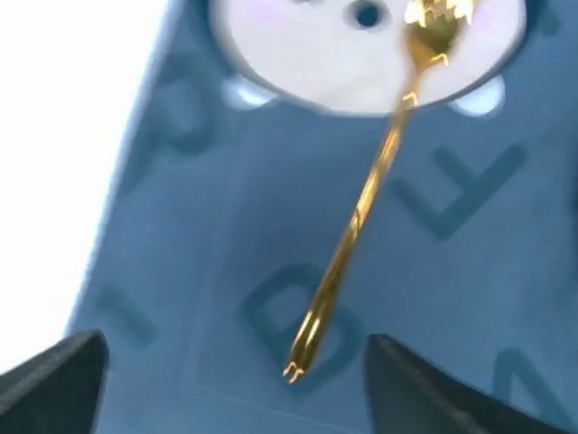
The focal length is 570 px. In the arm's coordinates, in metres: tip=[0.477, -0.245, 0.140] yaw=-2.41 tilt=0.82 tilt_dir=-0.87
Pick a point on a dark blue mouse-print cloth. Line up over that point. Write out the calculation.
Dark blue mouse-print cloth: at (473, 266)
Going straight down, the gripper lands at: (235, 299)
Error right in the image ≈ 0.111 m
Error up in the image ≈ 0.016 m
Image right, in the arm's axes = (cos(yaw), sin(yaw)) = (cos(-2.41), sin(-2.41)) = (-0.744, -0.668)
Image up, in the arm's axes = (-sin(yaw), cos(yaw)) = (0.668, -0.744)
Move = error right × image right + error up × image up = 0.111 × (-0.744, -0.668) + 0.016 × (0.668, -0.744) = (-0.072, -0.086) m
Target = tip + move = (0.477, -0.245) + (-0.072, -0.086) = (0.405, -0.331) m
Length of the move = √((-0.072)² + (-0.086)²) = 0.112 m
Already lined up (within 0.02 m)? 0.112 ≥ 0.02, so no
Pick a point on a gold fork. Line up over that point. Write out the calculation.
Gold fork: at (438, 13)
Going straight down, the gripper lands at: (235, 299)
Error right in the image ≈ 0.090 m
Error up in the image ≈ 0.129 m
Image right, in the arm's axes = (cos(yaw), sin(yaw)) = (cos(-2.41), sin(-2.41)) = (-0.744, -0.668)
Image up, in the arm's axes = (-sin(yaw), cos(yaw)) = (0.668, -0.744)
Move = error right × image right + error up × image up = 0.090 × (-0.744, -0.668) + 0.129 × (0.668, -0.744) = (0.019, -0.156) m
Target = tip + move = (0.477, -0.245) + (0.019, -0.156) = (0.496, -0.401) m
Length of the move = √(0.019² + (-0.156)²) = 0.157 m
Already lined up (within 0.02 m)? 0.157 ≥ 0.02, so no
